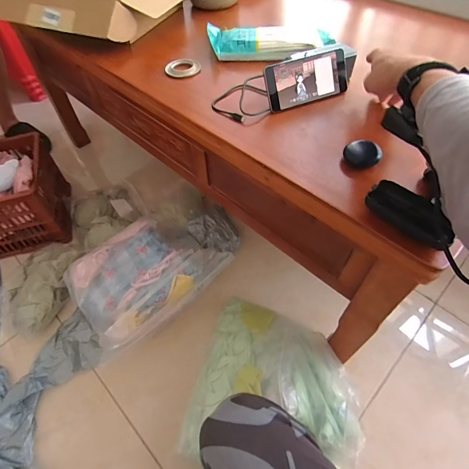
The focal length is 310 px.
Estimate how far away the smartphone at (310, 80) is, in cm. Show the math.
Edges: (265, 88), (346, 68)
Actual span across the line of sight ≈ 14.9 cm
Apparent span = sqrt((346 - 265)^2 + (88 - 68)^2) = 83 px
Distance from the camera = focal length * actual span / apparent span = 310 * 14.9 / 83 = 55.7 cm
